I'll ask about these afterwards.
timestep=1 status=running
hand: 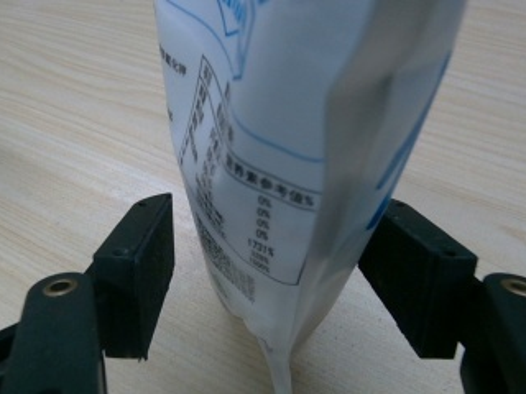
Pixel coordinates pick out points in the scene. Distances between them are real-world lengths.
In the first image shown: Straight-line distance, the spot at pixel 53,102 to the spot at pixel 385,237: 23 centimeters.
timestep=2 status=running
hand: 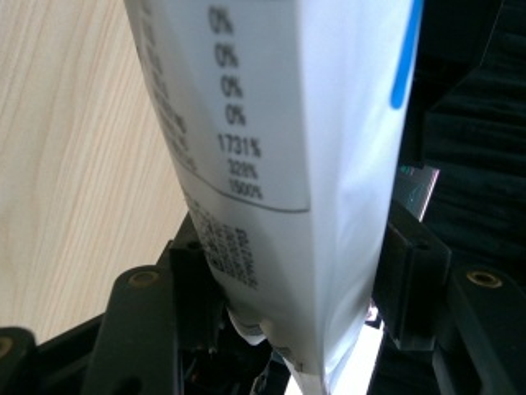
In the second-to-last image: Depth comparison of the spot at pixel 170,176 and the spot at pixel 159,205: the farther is the spot at pixel 170,176.
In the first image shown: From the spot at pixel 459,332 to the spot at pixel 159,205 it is 7 centimeters.
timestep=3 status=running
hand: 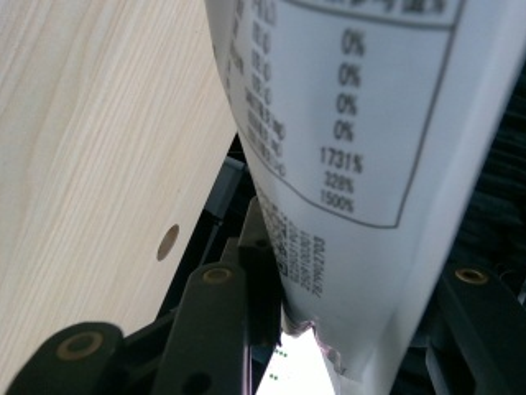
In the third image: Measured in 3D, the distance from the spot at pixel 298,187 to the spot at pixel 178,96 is 28 centimeters.
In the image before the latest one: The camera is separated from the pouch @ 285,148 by 5 centimeters.
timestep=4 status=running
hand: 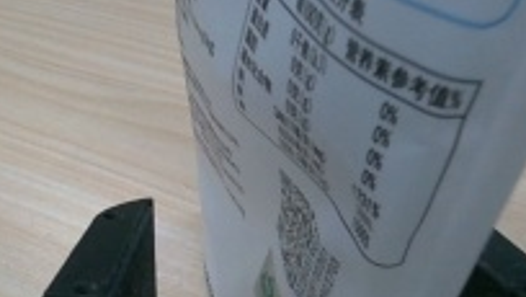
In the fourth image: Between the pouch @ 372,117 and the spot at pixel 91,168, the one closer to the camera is the pouch @ 372,117.
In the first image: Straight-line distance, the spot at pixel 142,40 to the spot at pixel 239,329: 23 centimeters.
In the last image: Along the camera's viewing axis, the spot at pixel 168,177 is 21 centimeters out.
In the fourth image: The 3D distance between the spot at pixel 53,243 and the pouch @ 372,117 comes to 16 centimeters.
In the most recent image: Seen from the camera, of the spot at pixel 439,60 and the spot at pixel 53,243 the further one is the spot at pixel 53,243.
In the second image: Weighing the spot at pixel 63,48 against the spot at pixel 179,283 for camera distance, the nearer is the spot at pixel 179,283.
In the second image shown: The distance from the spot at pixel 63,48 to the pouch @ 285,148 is 19 centimeters.
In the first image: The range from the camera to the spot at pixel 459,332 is 8 centimeters.
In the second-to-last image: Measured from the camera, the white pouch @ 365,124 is 5 centimeters away.
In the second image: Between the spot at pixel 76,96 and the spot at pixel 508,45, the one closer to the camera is the spot at pixel 76,96.
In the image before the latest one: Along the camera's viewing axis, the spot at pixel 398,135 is 5 centimeters out.
